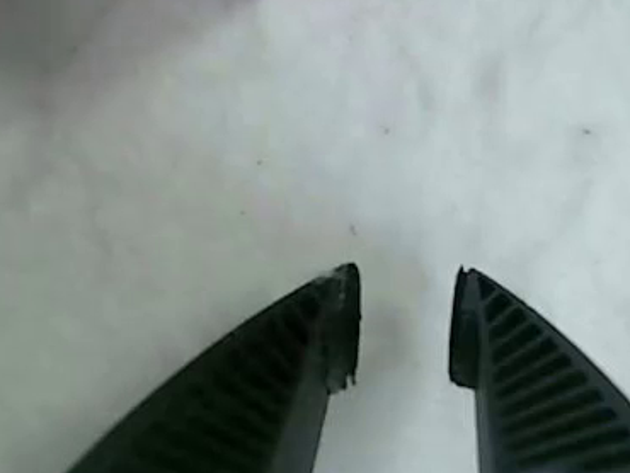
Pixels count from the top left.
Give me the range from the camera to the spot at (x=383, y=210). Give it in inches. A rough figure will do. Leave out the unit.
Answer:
7
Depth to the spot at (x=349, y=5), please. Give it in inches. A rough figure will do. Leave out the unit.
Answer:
7
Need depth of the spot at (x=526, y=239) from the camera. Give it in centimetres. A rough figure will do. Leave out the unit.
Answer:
18
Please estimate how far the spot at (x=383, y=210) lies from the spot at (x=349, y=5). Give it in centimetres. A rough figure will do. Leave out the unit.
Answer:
5
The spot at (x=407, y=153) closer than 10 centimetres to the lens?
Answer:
nope
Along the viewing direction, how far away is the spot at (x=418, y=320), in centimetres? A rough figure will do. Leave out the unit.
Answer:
18
